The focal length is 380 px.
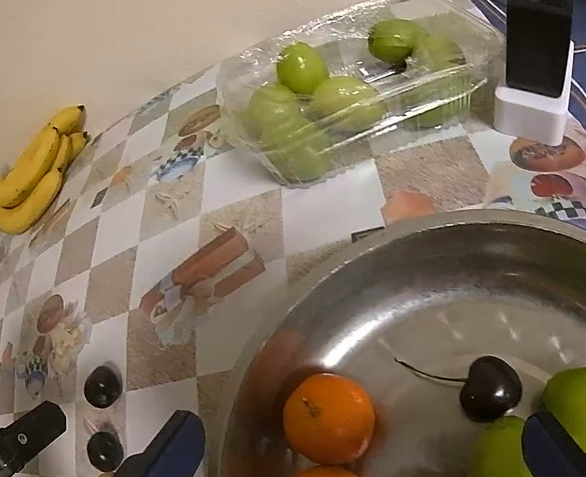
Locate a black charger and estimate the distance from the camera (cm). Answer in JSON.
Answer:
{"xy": [538, 44], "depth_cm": 16.3}

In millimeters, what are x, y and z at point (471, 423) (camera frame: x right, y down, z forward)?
(79, 82, 141)

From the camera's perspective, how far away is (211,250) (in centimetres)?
26.3

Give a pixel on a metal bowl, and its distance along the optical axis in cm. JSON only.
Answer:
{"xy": [486, 231], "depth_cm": 15.9}

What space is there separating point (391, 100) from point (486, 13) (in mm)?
228

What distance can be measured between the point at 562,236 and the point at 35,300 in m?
0.469

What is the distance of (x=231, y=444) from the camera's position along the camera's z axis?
0.501 ft

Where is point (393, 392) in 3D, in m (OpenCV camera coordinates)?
(0.047, 0.072, 0.163)

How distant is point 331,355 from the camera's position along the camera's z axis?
0.181 metres

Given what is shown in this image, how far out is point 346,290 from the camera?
0.588 feet

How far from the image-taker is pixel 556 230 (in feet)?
0.465

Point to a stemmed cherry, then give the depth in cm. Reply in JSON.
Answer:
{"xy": [490, 389], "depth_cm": 12.9}

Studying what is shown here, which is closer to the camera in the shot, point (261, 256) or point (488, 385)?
point (488, 385)

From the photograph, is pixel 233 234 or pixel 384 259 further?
pixel 233 234

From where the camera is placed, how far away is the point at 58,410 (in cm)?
15.9

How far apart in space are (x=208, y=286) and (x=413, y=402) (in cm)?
15.1

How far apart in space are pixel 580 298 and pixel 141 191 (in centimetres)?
35.5

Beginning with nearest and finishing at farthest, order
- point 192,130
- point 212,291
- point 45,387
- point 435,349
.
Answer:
point 435,349, point 212,291, point 45,387, point 192,130

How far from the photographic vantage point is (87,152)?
0.482 meters

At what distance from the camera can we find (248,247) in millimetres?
251
